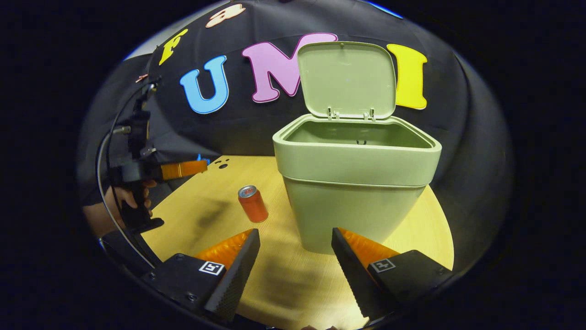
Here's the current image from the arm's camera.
- Need depth of point column 244, row 107 from the camera. Measure in cm.
= 54.4
- Range to point column 413, row 145, in cm?
= 15.1
- Taking 100 centimetres as the threshold, is point column 292, row 110 beyond it from the camera? Yes or no?
= No.
- how about point column 199, row 78, is it farther than 20 centimetres from the camera
Yes or no?
= Yes.
- Is point column 319, row 182 further away from the camera than point column 196, row 109? Yes or no?
= No.
- Is the separation between point column 394, row 106 and the camera under 11 centimetres? Yes or no?
= No.
- What is the distance between point column 394, row 106 and point column 199, row 78, measured point to point, in cm?
= 75.4
